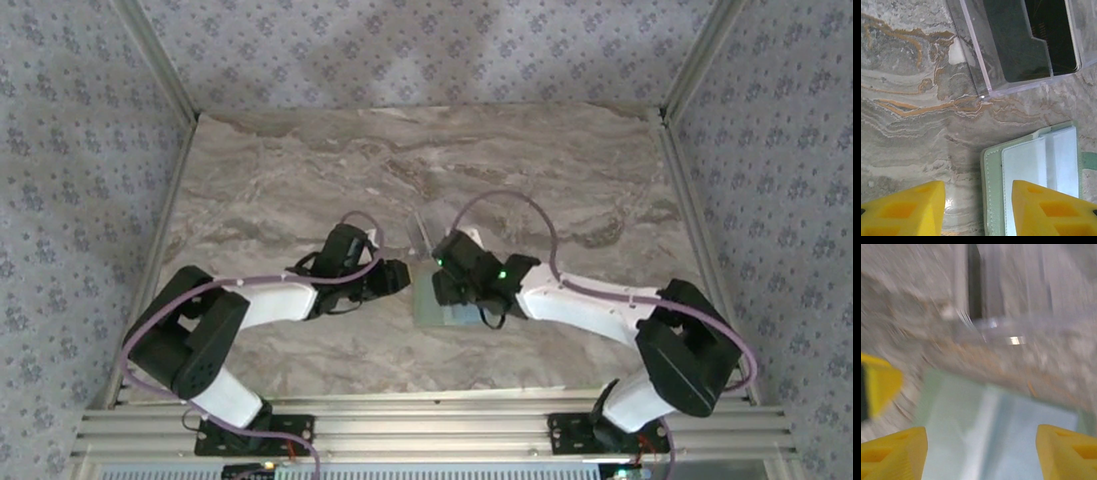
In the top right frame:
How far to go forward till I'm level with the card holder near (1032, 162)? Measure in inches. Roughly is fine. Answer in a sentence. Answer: Measured along the approach axis, the fingertips are short of the card holder near (1032, 162) by 2in.
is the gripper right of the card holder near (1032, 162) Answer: nope
